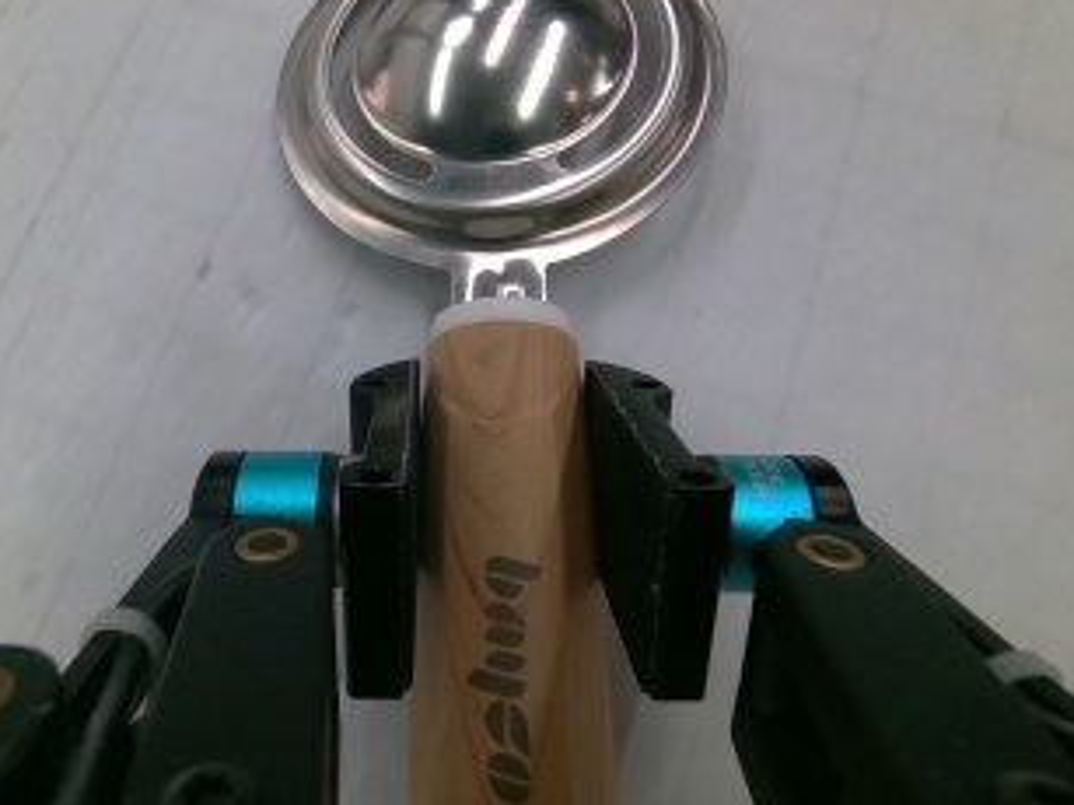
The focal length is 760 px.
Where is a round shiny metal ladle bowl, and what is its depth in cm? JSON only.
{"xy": [498, 99], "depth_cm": 10.7}
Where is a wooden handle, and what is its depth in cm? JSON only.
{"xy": [509, 698], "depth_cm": 7.2}
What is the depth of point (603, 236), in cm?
10.2
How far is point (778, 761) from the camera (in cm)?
6.5
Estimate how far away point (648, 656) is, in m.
0.07
